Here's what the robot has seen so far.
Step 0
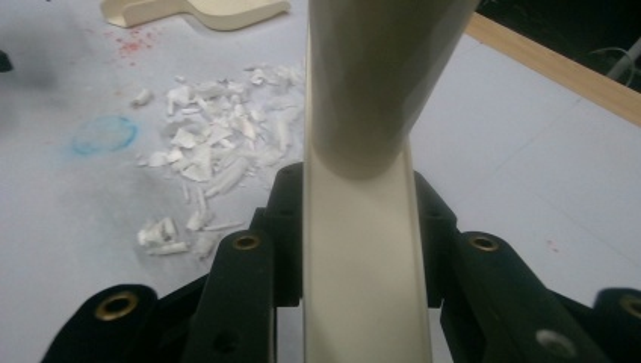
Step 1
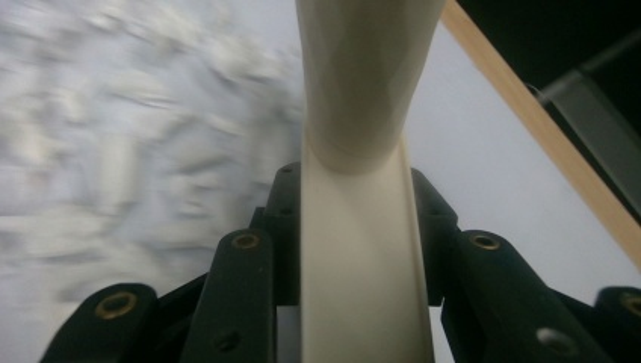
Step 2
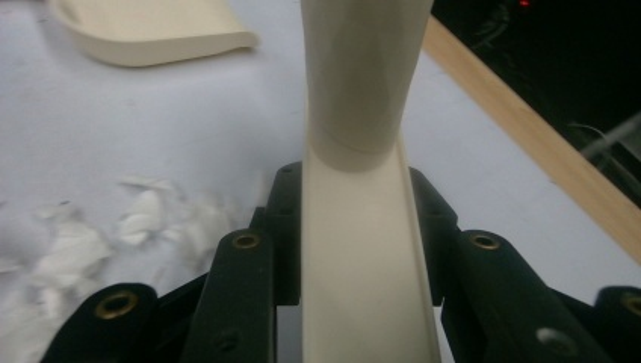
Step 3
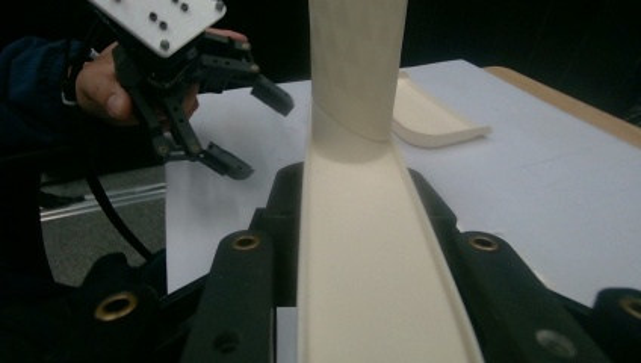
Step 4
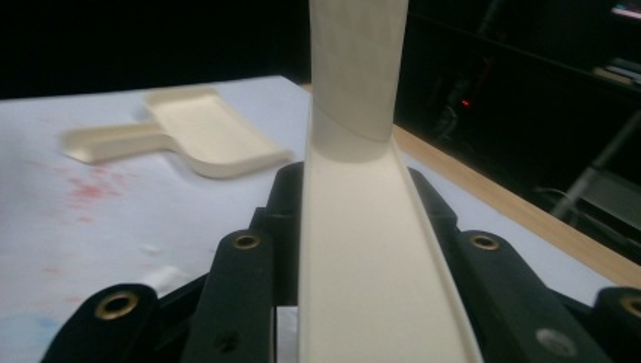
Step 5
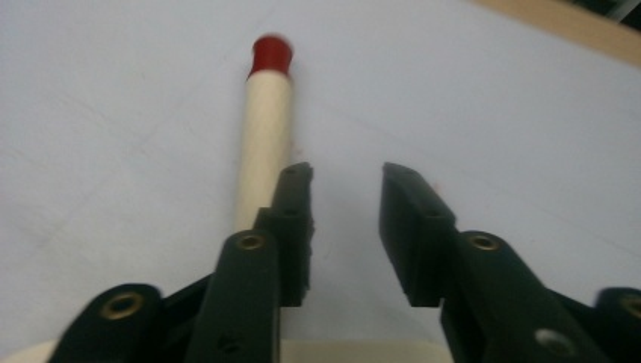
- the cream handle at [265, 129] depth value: 15 centimeters
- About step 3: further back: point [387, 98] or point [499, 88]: Point [499, 88]
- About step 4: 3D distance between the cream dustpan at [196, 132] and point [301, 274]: 33 centimeters
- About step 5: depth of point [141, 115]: 16 centimeters
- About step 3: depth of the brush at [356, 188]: 9 centimeters
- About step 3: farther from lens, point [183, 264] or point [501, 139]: Point [501, 139]
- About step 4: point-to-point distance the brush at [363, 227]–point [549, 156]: 171 centimeters
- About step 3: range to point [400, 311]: 6 centimeters
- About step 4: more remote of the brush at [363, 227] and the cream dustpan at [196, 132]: The cream dustpan
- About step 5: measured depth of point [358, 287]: 14 centimeters
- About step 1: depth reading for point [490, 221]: 20 centimeters
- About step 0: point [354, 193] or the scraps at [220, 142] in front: Point [354, 193]
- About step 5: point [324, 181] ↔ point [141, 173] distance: 8 centimeters
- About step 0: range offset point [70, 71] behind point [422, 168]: 5 centimeters
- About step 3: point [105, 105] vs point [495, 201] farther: Point [495, 201]
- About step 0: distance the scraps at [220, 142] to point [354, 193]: 20 centimeters
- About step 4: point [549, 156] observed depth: 145 centimeters
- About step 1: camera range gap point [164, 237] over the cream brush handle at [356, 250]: 5 centimeters
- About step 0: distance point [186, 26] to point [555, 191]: 40 centimeters
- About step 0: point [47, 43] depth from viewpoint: 34 centimeters
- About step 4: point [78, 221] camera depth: 23 centimeters
